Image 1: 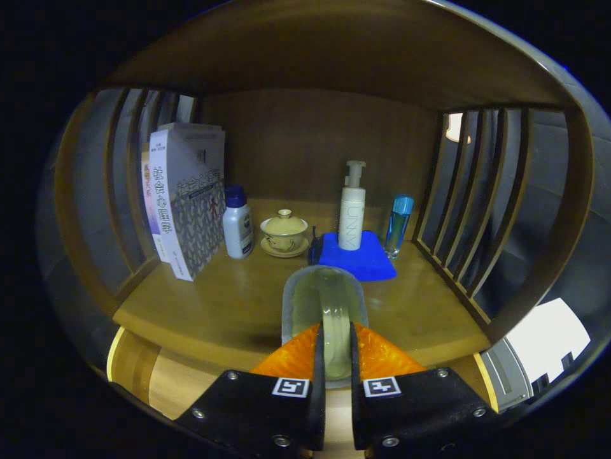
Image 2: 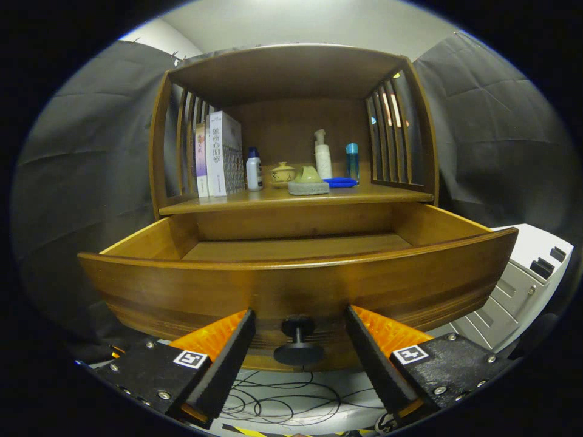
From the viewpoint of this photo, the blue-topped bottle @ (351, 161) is 20.9 inches away.
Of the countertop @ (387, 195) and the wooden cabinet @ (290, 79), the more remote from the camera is the wooden cabinet.
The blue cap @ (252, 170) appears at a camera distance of 20.0 inches.
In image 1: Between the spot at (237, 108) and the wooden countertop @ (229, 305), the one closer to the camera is the wooden countertop @ (229, 305).
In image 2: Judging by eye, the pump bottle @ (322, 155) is 21.3 inches from the camera.
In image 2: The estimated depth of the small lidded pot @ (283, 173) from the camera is 20.5 inches.
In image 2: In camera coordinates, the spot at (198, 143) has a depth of 18.0 inches.
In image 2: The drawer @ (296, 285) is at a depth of 5.1 inches.
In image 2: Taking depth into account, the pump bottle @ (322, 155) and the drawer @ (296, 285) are 19.5 inches apart.
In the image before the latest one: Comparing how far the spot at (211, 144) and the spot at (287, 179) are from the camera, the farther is the spot at (287, 179).
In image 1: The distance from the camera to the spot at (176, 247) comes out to 9.8 inches.
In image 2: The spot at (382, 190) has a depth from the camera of 15.2 inches.
